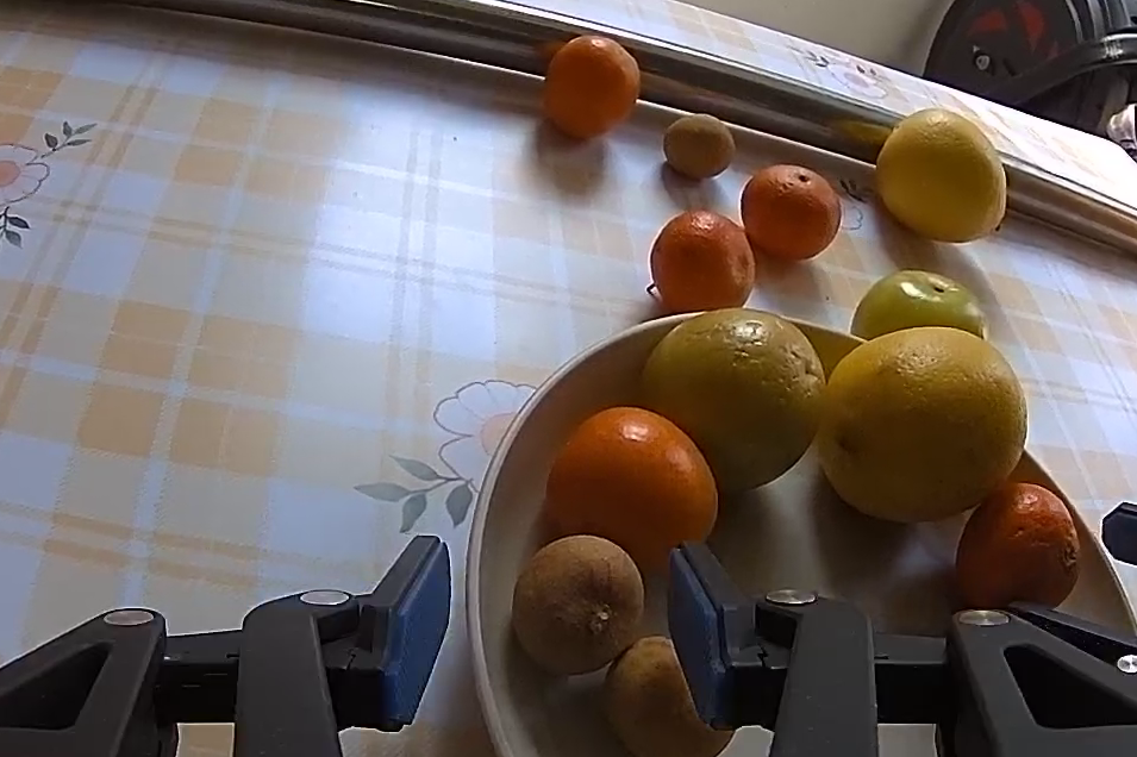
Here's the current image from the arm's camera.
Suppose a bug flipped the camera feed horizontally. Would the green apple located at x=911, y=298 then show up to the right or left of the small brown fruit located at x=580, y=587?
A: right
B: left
B
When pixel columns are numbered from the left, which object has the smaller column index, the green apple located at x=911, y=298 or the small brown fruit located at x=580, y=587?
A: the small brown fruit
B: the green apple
A
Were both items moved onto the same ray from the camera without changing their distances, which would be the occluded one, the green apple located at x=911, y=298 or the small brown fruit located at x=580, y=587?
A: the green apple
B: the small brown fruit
A
